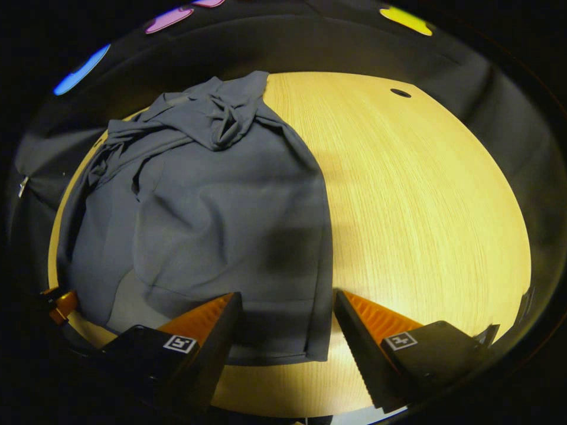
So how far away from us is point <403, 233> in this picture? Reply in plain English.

The camera is 0.154 metres from point <403, 233>.

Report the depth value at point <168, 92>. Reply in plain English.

0.350 metres.

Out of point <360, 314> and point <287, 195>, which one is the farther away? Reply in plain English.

It's point <287, 195>.

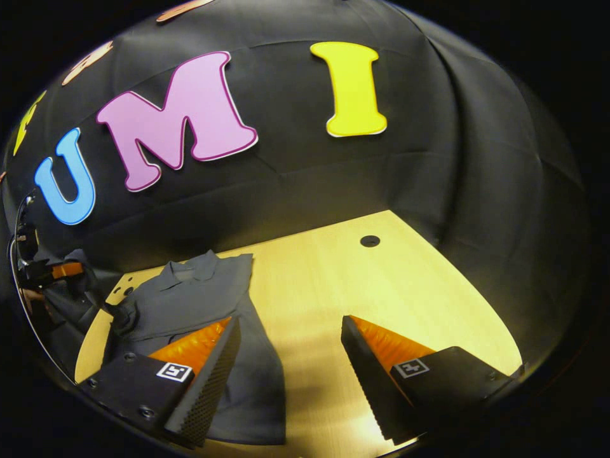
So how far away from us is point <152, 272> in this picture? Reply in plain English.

The camera is 0.558 metres from point <152, 272>.

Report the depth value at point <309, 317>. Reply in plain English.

0.358 metres.

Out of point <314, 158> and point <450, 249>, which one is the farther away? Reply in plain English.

It's point <450, 249>.

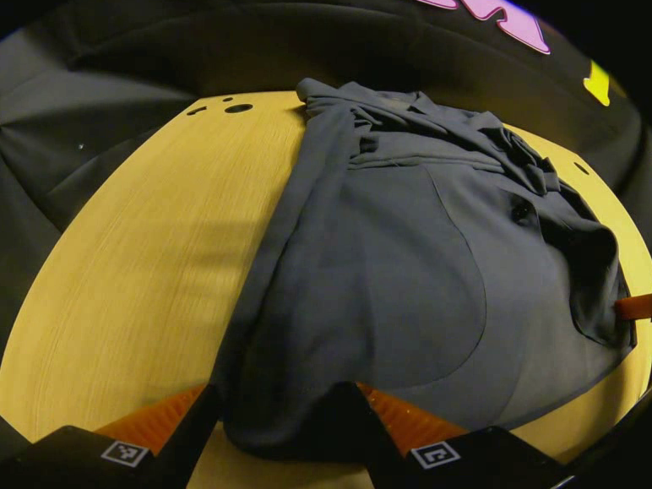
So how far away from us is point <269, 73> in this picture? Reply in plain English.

The camera is 0.463 metres from point <269, 73>.

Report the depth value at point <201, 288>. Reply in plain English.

0.172 metres.

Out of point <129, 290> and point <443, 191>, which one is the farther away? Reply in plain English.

It's point <443, 191>.

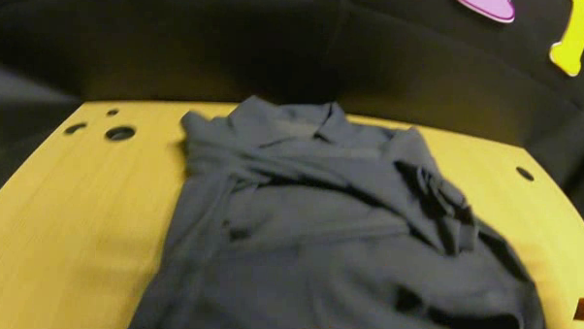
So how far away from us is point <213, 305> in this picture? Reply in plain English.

The camera is 0.223 metres from point <213, 305>.

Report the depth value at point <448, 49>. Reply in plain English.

0.465 metres.

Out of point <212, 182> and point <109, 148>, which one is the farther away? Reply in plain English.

It's point <109, 148>.

